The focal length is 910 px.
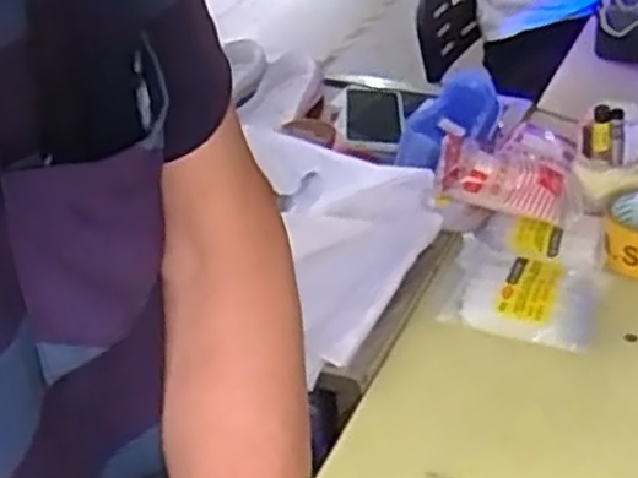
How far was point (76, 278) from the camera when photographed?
30.9 centimetres

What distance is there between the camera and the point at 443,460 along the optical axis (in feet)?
2.519

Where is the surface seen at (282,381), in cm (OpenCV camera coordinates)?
(-1.7, 6.5, 41.8)

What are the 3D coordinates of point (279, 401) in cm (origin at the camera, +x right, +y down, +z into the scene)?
(-1.8, 7.4, 41.6)

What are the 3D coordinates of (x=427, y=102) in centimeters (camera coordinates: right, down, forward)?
(14.9, -18.8, 125.4)

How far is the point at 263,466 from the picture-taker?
1.346ft

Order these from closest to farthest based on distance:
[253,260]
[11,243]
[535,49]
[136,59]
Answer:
[11,243]
[136,59]
[253,260]
[535,49]

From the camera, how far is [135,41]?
0.311 m

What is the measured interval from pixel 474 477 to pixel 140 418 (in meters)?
0.411

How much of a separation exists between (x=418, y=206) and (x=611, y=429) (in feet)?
1.080

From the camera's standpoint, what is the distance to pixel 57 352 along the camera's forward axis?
1.048ft

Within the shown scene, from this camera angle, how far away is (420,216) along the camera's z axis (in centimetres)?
98.8

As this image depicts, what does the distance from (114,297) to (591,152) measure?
0.779m

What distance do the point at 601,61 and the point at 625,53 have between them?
45mm

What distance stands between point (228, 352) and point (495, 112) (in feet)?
2.824

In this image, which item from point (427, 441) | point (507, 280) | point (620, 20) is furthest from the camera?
point (620, 20)

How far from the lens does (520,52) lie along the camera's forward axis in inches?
62.09

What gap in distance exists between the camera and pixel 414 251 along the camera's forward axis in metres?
0.944

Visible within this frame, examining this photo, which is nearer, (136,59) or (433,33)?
(136,59)

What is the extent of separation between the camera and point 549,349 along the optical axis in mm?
858

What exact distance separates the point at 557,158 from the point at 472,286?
10.21 inches

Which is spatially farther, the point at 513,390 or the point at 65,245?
the point at 513,390

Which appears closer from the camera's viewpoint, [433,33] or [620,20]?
[620,20]
